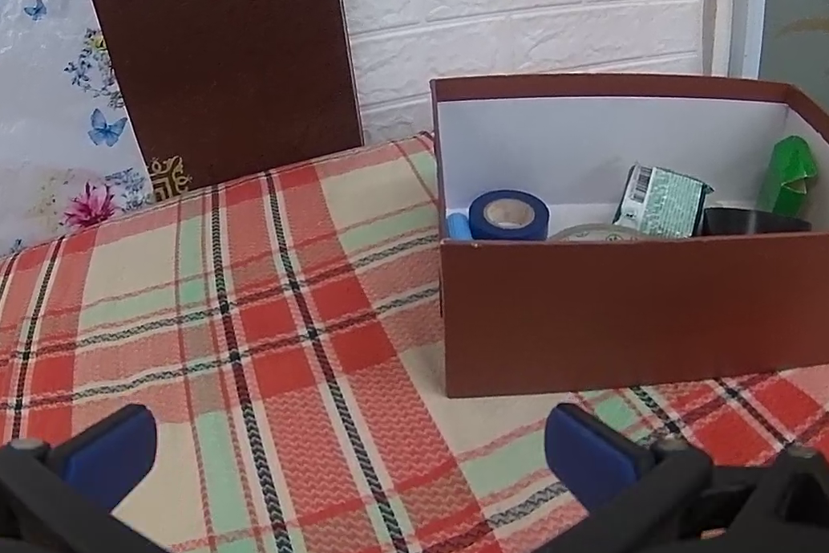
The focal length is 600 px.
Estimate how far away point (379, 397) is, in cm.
32.2
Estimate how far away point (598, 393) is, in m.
0.298
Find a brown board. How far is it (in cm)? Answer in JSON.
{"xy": [224, 26], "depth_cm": 48.1}
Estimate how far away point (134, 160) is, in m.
0.519
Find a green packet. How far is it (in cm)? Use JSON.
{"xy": [660, 204], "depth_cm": 34.3}
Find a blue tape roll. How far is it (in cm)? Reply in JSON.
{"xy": [504, 215], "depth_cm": 40.6}
